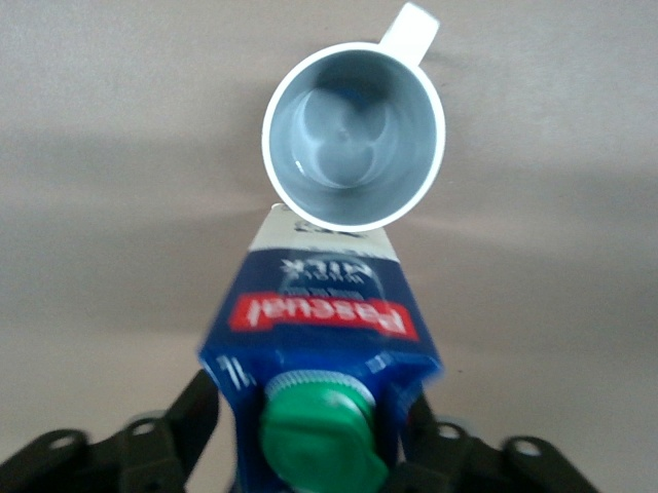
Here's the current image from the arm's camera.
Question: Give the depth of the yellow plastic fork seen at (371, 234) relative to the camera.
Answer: This photo doesn't show any yellow plastic fork.

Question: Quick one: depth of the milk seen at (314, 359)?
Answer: 109 mm

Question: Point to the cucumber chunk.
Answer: No cucumber chunk in view, so I can't say.

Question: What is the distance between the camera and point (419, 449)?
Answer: 103 mm

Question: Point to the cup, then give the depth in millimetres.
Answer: (354, 135), 264 mm

